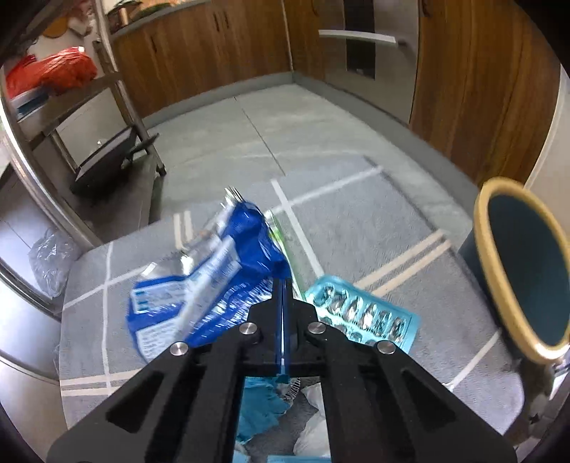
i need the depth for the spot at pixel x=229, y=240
15.3 centimetres.
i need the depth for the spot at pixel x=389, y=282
17.2 centimetres.
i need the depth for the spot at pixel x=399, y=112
57.8 centimetres.
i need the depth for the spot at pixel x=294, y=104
101.0 centimetres.
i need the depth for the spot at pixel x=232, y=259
14.9 centimetres.
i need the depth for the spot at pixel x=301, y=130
81.0 centimetres.
